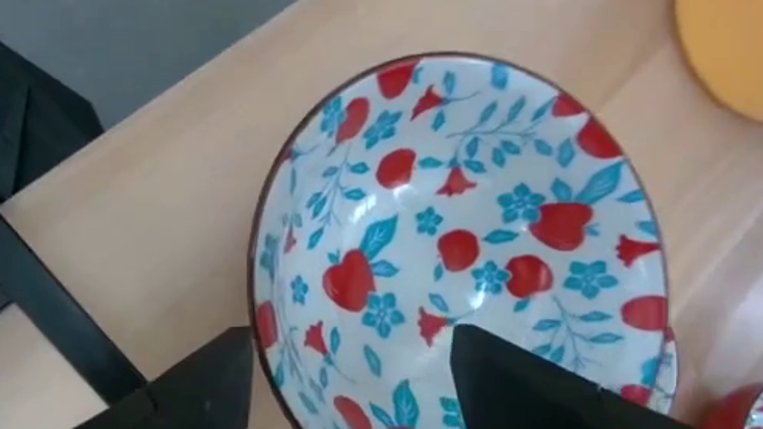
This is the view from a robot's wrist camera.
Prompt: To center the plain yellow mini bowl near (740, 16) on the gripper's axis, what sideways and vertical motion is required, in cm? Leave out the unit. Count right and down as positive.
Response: [+16, -8]

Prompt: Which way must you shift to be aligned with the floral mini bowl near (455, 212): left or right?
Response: right

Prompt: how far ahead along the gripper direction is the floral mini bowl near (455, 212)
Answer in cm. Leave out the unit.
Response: 7

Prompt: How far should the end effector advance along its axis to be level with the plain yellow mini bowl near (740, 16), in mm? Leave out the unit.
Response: 123

